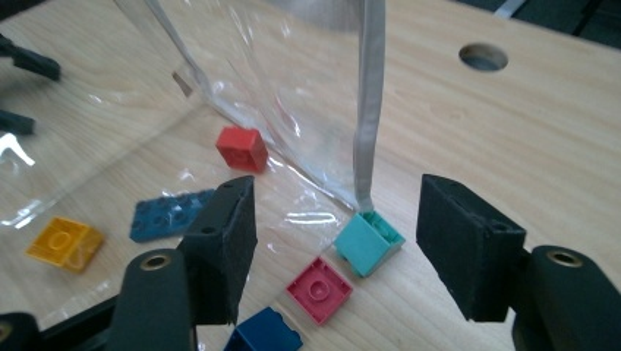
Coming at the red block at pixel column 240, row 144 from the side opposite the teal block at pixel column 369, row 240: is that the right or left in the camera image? left
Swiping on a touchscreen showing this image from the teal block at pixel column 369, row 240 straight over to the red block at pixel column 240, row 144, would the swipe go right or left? left
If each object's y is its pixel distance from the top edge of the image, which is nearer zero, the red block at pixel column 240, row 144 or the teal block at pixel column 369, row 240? the red block
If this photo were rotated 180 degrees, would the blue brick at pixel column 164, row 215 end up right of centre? yes
